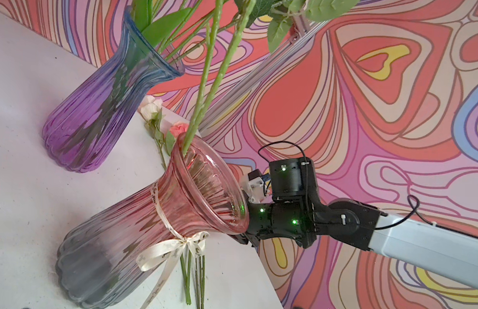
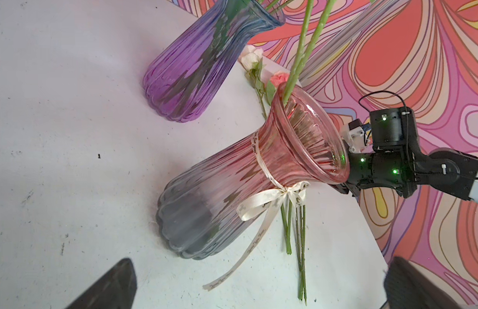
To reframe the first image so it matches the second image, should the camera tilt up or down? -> down
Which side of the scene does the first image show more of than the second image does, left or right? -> right
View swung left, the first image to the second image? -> yes
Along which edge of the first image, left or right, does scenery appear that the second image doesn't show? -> right
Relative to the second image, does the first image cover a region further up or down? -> up
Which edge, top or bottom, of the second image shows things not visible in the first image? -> bottom
